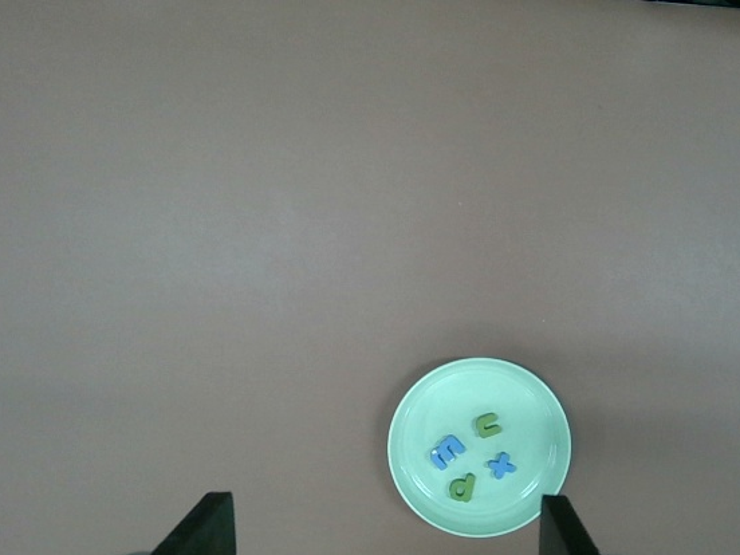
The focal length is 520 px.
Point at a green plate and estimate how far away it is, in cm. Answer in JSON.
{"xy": [476, 409], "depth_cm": 58.6}
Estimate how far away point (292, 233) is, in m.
0.58
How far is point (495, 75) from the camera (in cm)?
57.2
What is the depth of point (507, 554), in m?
0.60
